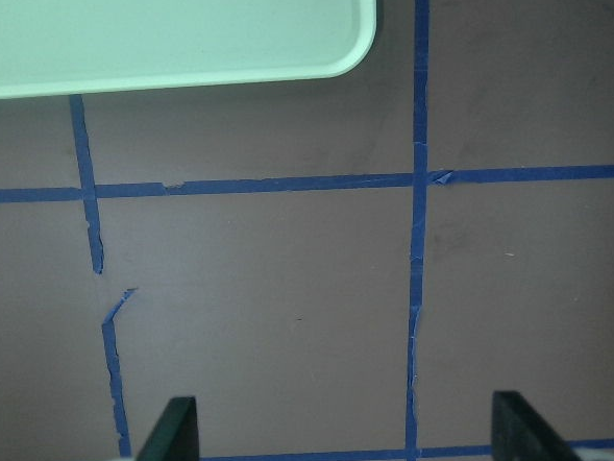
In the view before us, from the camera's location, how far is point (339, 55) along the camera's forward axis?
1.082 feet

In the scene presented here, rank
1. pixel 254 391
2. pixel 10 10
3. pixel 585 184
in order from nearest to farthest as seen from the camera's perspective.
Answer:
pixel 10 10 < pixel 585 184 < pixel 254 391

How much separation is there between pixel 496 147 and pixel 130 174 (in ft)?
0.874

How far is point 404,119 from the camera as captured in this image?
0.345 metres

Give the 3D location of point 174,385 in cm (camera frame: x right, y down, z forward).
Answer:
(-10.8, 12.7, 39.5)

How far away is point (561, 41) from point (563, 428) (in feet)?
1.033

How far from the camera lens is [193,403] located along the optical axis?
14.4cm

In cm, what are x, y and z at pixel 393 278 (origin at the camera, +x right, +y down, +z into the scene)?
(6.7, 3.8, 37.6)

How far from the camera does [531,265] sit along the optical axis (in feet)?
1.235

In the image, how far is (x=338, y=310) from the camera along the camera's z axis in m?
0.382

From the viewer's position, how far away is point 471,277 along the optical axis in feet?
1.240

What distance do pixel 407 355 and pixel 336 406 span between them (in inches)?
2.89

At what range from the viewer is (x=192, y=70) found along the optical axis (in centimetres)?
33.1

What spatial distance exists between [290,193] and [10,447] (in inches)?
12.68

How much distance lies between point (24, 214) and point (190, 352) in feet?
0.530

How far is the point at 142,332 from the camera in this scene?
15.04 inches

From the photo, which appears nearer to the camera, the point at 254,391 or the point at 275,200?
the point at 275,200

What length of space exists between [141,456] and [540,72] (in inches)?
13.61

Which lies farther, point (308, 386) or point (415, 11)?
point (308, 386)

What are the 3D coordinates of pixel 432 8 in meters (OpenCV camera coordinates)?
(0.085, -0.150, 0.327)

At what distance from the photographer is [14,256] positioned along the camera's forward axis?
0.363 meters

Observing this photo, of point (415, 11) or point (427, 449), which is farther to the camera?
point (427, 449)

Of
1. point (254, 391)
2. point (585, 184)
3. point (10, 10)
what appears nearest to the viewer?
point (10, 10)
